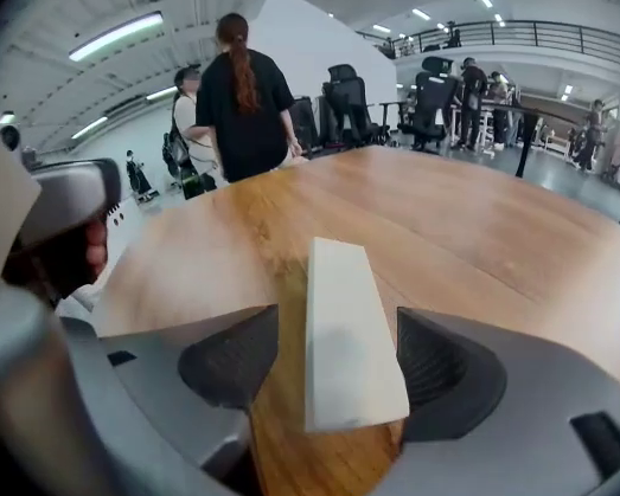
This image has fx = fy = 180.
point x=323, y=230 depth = 0.27 m
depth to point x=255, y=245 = 0.27 m
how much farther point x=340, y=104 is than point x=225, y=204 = 1.00 m
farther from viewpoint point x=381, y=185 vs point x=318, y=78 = Point x=318, y=78
